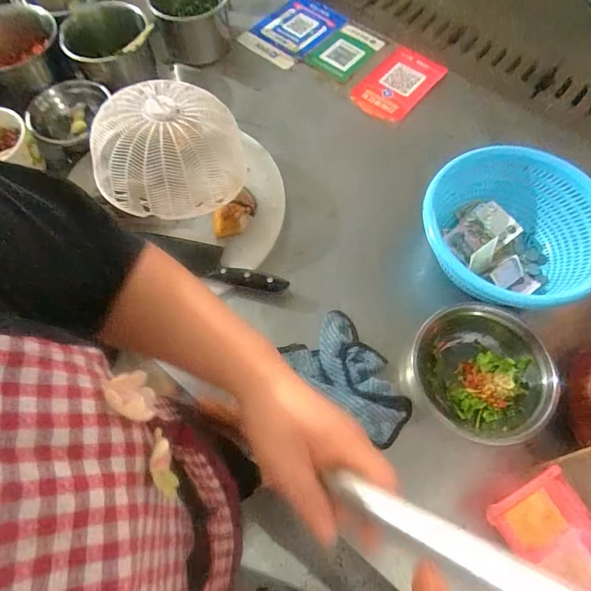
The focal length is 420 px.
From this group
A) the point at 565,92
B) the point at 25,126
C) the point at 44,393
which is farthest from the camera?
the point at 565,92

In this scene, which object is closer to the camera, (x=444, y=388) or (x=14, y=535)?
(x=14, y=535)

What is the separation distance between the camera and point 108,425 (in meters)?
0.22

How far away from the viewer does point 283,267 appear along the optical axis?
68.7cm

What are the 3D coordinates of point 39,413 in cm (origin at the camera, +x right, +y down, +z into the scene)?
(-12.0, 5.5, 19.6)

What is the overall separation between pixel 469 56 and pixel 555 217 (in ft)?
6.58

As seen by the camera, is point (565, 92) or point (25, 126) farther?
point (565, 92)

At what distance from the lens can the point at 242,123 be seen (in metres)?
0.85

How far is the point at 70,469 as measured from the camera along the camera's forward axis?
0.20 m

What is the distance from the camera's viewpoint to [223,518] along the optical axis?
433 mm

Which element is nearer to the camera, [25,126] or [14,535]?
[14,535]

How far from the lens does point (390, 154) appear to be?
783 millimetres

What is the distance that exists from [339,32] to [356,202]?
44.9 centimetres

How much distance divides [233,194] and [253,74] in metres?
0.38

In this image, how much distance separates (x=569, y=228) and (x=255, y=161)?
20.62 inches

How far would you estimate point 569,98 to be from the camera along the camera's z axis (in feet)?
7.13

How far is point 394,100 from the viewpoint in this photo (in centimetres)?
84.5

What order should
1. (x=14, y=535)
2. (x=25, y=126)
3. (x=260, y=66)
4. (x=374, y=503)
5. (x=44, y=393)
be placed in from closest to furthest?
(x=14, y=535)
(x=44, y=393)
(x=374, y=503)
(x=25, y=126)
(x=260, y=66)

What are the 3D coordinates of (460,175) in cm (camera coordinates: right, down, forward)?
(26.0, -18.8, 65.7)

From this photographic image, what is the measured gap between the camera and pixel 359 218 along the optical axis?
0.76m

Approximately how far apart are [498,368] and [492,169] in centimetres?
31.3

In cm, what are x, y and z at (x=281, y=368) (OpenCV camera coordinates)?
(-1.0, 5.4, 30.8)

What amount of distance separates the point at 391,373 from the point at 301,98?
0.59 meters
